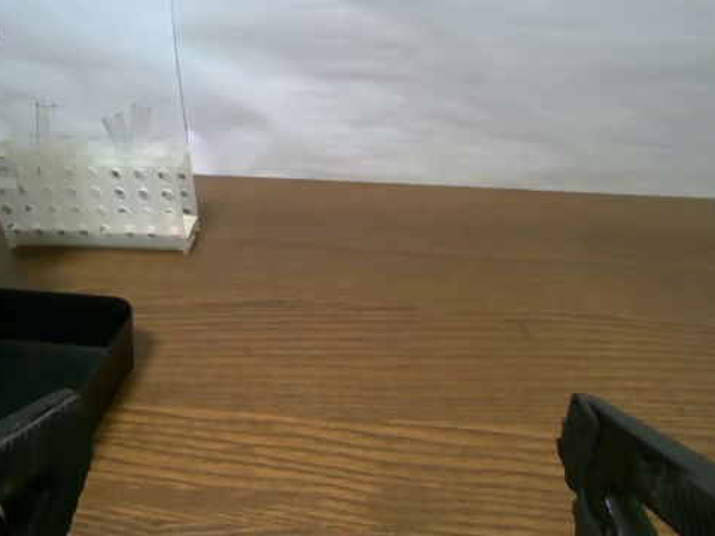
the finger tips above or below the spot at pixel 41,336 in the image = below
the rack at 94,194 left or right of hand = left
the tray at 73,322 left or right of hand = left
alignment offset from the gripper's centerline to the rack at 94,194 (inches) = left 8.6 / down 3.0
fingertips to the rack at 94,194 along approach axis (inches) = 13.9
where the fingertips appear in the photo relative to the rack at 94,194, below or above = below
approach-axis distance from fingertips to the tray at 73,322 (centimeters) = 21.0
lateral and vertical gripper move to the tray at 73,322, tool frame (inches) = left 7.2 / down 4.8
